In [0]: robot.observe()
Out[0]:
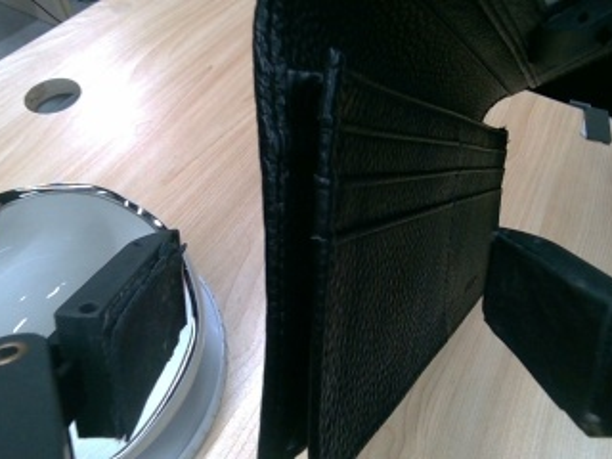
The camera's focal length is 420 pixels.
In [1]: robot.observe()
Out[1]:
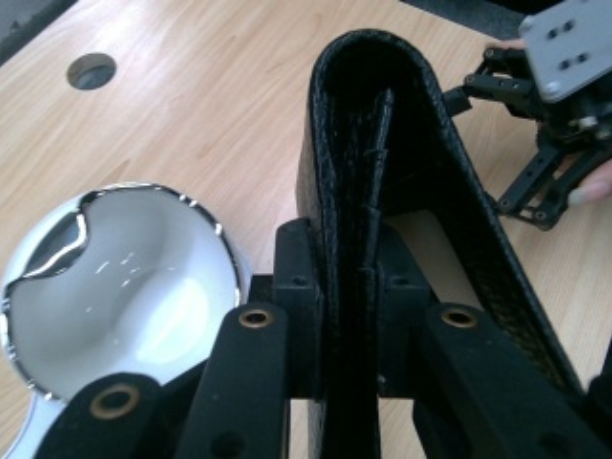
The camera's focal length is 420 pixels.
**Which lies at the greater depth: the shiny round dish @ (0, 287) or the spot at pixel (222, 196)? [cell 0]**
spot at pixel (222, 196)

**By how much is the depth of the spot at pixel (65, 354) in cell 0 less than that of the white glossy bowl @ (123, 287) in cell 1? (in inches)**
9.0

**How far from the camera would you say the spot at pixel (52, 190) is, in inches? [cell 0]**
7.2

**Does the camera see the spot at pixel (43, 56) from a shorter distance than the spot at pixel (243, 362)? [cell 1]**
No.

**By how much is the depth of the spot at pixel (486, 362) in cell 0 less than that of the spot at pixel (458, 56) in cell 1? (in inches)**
6.4

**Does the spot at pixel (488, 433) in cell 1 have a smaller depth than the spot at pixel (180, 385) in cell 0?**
Yes.

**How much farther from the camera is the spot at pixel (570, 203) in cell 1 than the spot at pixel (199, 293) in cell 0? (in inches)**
2.4

